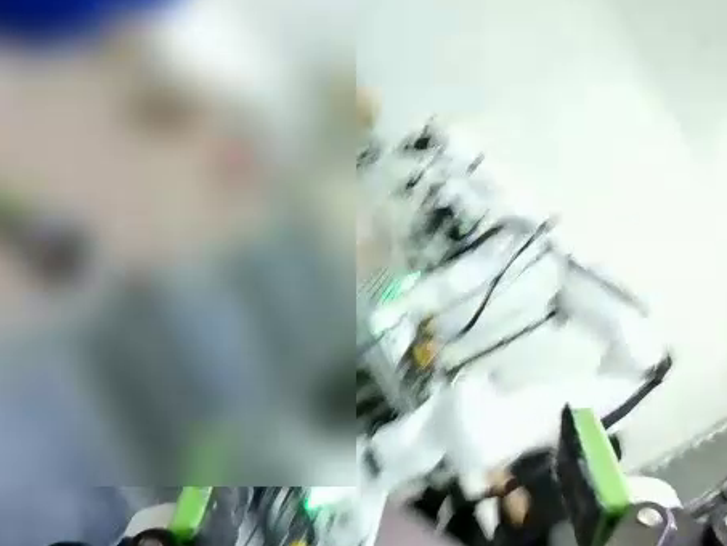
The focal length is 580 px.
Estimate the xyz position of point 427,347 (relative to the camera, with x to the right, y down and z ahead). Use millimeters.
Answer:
(279, 320, 2484)

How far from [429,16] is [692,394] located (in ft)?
10.008

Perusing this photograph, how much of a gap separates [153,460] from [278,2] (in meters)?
3.276

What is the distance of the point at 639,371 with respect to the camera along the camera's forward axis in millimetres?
881

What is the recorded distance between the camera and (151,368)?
0.490 meters

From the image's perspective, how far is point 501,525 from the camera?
2.290m

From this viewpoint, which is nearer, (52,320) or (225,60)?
(52,320)

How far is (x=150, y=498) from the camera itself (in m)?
0.486

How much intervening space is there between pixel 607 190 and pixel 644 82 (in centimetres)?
73.1

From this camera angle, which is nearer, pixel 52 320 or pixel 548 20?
pixel 52 320

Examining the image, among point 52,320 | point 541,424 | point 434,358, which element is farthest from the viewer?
point 434,358

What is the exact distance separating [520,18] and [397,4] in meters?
0.806

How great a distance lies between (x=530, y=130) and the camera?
11.461 feet

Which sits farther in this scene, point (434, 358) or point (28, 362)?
point (434, 358)

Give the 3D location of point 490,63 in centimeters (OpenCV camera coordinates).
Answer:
(82.2, -131.7, 347.3)

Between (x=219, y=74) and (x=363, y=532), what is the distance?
3.612 feet

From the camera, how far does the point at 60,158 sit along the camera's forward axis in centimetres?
61.2

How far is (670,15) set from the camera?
2.479m

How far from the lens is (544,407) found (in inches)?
36.56

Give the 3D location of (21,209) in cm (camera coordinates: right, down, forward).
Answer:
(-34.4, -6.5, 51.6)

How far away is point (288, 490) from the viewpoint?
988 millimetres

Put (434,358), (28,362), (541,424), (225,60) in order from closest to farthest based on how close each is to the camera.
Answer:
(28,362) < (541,424) < (225,60) < (434,358)

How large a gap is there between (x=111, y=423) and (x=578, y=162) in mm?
3470
